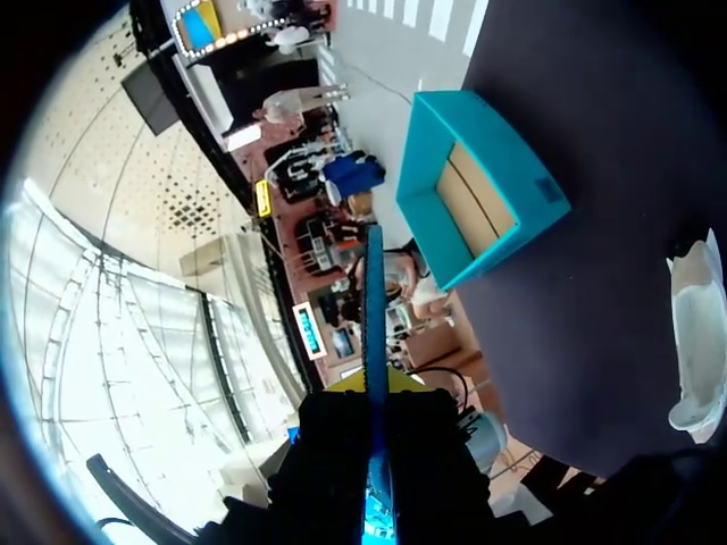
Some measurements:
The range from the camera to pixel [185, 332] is 425.0 cm.
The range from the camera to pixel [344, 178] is 314.5 cm.
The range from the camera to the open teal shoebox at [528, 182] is 27.3 cm.
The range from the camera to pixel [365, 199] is 445.7 cm.
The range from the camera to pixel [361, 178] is 322.4 cm.
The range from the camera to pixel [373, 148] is 327.3 cm.
